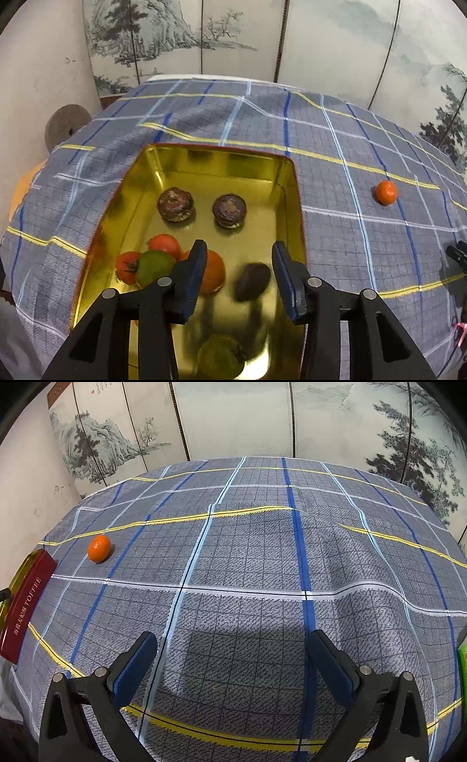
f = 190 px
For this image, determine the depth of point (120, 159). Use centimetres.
24.9 cm

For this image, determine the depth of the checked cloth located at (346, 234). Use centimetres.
19.9 cm

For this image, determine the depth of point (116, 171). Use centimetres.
24.5 cm

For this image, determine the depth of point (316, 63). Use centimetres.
65.8 cm

